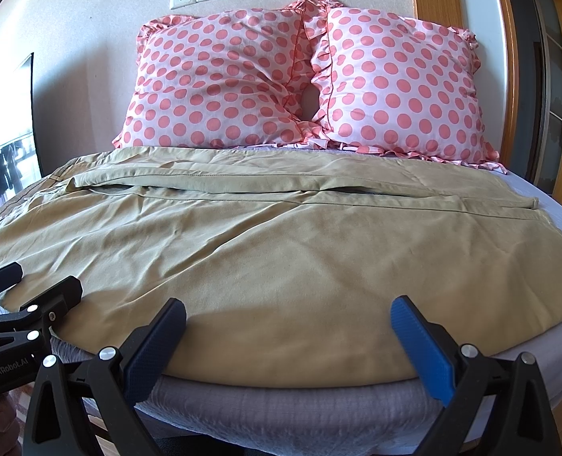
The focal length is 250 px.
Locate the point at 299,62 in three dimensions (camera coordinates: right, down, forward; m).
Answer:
(0.041, -0.394, 0.490)

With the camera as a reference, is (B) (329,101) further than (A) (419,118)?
Yes

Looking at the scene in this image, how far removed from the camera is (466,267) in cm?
13.5

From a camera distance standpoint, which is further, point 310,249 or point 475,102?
point 475,102

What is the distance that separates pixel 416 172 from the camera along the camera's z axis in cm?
31.8

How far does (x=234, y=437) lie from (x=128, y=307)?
86 mm

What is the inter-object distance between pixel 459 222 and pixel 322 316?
0.17 m

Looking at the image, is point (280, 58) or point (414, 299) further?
point (280, 58)

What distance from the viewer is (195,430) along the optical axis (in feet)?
0.25

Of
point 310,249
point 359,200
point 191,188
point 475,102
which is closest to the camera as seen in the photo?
point 310,249

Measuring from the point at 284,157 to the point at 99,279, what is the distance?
313mm

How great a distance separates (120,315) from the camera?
4.16 inches

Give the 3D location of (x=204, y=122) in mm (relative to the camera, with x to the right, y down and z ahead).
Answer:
(-152, -207, 438)

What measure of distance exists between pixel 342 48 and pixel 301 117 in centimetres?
20.7

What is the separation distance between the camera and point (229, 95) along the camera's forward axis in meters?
0.45

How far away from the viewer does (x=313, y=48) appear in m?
0.47

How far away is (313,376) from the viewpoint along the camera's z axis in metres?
0.09

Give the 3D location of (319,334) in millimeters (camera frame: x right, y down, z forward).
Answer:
(17, 49, 104)

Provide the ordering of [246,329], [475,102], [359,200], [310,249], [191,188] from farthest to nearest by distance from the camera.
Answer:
[475,102] → [191,188] → [359,200] → [310,249] → [246,329]

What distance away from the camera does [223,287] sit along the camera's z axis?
133 mm

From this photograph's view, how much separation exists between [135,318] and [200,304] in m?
0.04

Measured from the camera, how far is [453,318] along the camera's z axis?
101 mm

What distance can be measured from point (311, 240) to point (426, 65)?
1.549 feet
